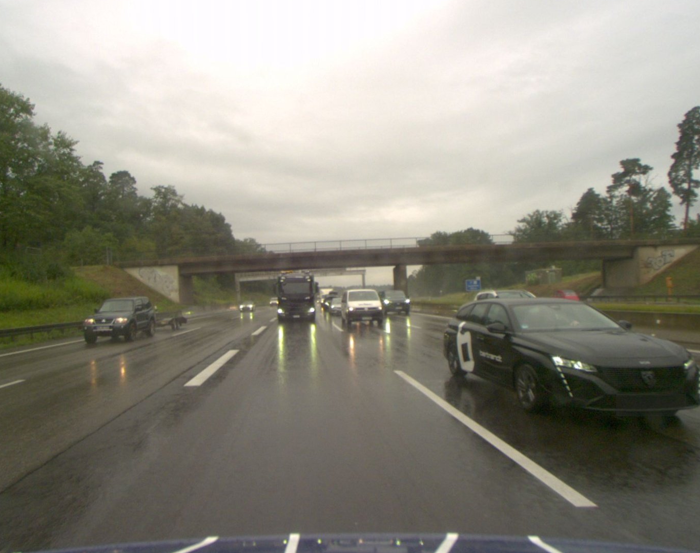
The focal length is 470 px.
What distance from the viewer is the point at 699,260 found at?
5009cm

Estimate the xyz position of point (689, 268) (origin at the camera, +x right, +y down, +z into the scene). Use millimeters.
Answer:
(32451, -565, 49686)

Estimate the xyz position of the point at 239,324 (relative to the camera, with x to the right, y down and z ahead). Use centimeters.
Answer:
(-715, 306, 2873)

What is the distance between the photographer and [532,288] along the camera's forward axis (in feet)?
265

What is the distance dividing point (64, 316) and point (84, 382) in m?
18.6

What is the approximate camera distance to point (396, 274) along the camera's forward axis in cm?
5395

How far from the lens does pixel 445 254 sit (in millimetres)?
51768

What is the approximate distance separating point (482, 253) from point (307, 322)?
2763 centimetres

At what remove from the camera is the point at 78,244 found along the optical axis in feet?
205

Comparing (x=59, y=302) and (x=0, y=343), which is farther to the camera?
(x=59, y=302)

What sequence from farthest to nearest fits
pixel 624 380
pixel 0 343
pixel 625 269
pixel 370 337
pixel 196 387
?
1. pixel 625 269
2. pixel 370 337
3. pixel 0 343
4. pixel 196 387
5. pixel 624 380

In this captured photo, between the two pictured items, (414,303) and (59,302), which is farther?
(414,303)

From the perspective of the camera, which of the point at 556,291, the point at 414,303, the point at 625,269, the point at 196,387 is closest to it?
the point at 196,387

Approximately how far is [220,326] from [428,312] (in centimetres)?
1772

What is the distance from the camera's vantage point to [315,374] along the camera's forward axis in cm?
974

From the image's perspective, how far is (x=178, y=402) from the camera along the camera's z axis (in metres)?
7.34

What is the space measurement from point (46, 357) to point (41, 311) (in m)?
11.9

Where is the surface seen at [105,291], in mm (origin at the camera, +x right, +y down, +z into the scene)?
(-17799, 1072, 31904)

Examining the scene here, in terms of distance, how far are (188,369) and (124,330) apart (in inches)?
325

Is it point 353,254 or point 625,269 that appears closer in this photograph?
point 353,254

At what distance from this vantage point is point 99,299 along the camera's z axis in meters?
30.8

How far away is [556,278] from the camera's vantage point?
264 ft

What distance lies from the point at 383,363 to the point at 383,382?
2.27 metres
